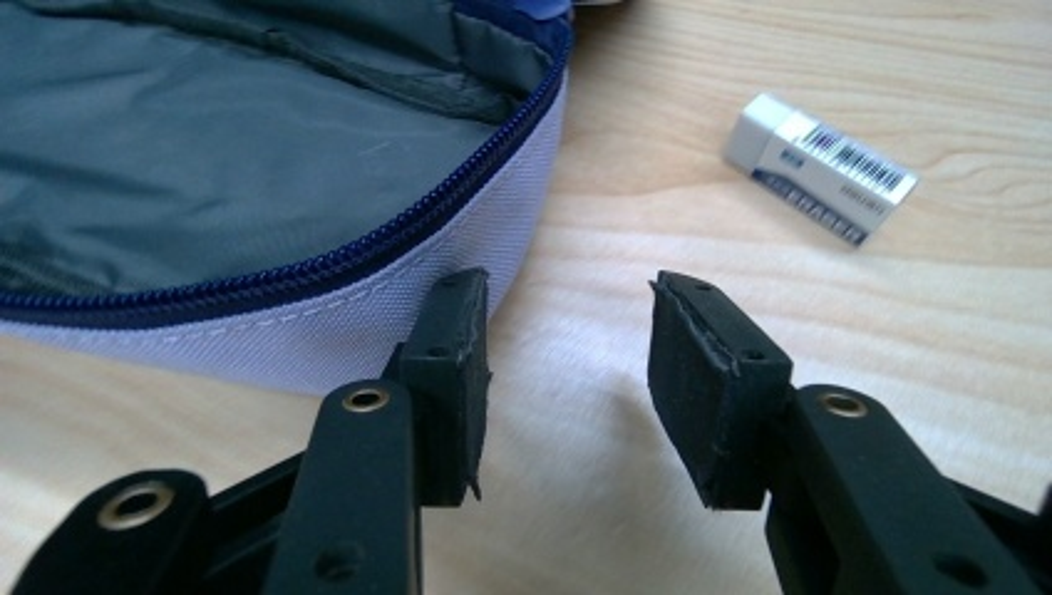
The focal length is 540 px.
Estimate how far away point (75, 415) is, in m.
0.119
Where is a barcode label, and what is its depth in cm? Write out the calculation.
Position in the image: (822, 142)
Opposite edges: (810, 134), (895, 185)
Apparent span = √((895 − 810)² + (185 − 134)²) = 99 px
Real span ≈ 2.3 cm
Distance = focal length × real span / apparent span = 540 × 2.3 / 99 = 12.5 cm
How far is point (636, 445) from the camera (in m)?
0.115
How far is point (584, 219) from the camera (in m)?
0.144
